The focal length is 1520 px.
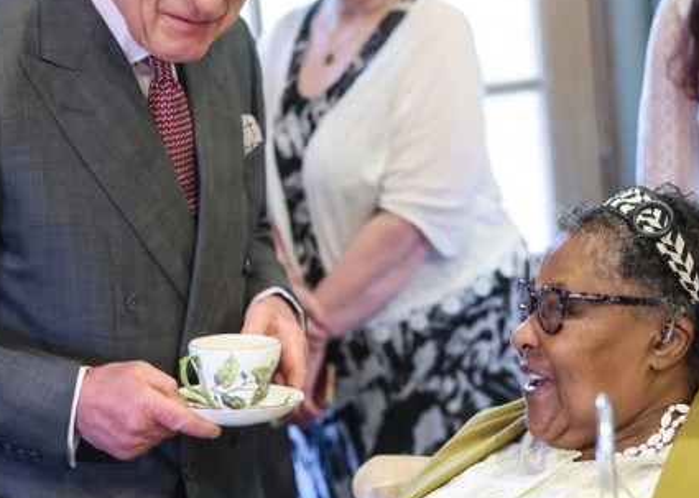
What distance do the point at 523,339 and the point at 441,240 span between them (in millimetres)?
1003

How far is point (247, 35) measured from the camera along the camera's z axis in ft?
7.67

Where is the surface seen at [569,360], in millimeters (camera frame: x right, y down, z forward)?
(276, 140, 1903)

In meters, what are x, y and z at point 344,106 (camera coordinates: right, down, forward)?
(-0.01, -0.28, 2.92)

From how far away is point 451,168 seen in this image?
114 inches

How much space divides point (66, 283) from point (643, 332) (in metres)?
0.74

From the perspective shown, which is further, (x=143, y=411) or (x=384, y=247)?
(x=384, y=247)

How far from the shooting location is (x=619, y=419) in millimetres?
1936

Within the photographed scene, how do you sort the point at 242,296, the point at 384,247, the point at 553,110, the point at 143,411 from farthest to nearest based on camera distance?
the point at 553,110 → the point at 384,247 → the point at 242,296 → the point at 143,411

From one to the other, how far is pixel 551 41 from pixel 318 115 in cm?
94

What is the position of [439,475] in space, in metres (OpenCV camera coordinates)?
(0.12, 0.30, 1.98)

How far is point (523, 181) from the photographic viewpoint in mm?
3747

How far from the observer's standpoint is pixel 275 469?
3515 mm

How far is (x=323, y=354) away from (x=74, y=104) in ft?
3.53

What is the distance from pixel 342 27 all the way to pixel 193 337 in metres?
1.17

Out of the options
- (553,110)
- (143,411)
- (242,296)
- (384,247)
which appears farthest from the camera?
(553,110)

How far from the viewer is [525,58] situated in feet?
12.1

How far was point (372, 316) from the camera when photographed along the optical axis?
2948mm

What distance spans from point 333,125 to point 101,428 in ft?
3.87

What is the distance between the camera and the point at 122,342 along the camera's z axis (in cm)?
199

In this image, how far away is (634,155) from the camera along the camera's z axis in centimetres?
363
